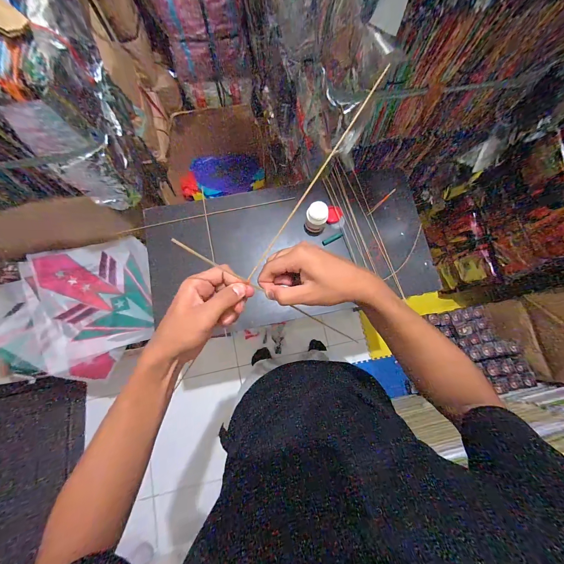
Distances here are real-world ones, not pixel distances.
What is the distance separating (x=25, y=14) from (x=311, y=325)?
136.4 cm

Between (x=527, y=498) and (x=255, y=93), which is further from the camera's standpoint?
(x=255, y=93)

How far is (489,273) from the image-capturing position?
1151 millimetres

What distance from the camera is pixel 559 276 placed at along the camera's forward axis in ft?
3.041

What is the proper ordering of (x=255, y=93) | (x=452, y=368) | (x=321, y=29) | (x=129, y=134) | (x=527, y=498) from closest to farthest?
(x=527, y=498)
(x=452, y=368)
(x=321, y=29)
(x=129, y=134)
(x=255, y=93)

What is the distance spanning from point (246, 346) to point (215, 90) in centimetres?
140.6

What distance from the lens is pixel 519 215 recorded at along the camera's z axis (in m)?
0.969

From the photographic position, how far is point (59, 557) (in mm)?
235

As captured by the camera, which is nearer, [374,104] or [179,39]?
[374,104]

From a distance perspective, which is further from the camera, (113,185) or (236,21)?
(236,21)

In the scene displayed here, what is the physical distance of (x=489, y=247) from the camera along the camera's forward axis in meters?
1.102

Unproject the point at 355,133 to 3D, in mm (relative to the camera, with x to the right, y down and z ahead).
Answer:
(227, -459, 777)

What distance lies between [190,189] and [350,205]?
1.013 m

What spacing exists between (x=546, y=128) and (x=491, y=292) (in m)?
0.673

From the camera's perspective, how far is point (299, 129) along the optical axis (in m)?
1.030

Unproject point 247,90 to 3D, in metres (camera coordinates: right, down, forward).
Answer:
(-0.189, -1.063, 1.400)

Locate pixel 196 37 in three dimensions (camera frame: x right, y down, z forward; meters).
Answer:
(-0.392, -1.125, 1.157)

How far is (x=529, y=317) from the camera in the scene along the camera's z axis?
1.091m

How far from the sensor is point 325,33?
652 millimetres

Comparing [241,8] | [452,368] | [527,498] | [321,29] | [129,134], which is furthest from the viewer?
[241,8]

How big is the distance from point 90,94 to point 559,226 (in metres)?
1.441

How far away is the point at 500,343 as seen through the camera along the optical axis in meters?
1.135

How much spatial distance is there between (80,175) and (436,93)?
1024 millimetres
